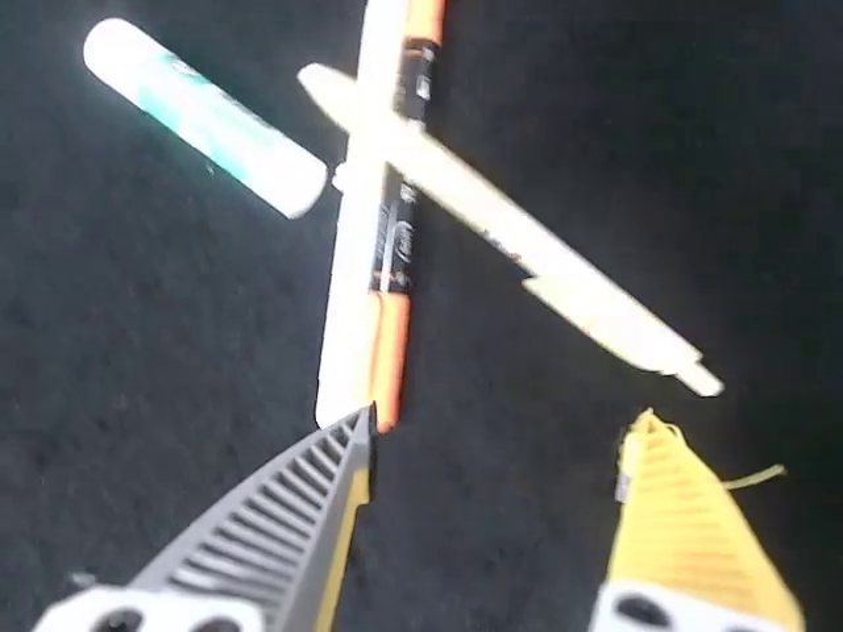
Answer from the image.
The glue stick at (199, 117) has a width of 2 centimetres.
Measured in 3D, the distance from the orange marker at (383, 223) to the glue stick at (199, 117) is 7 centimetres.
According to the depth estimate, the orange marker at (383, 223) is 19 centimetres from the camera.
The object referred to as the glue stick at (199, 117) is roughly 10 centimetres long.
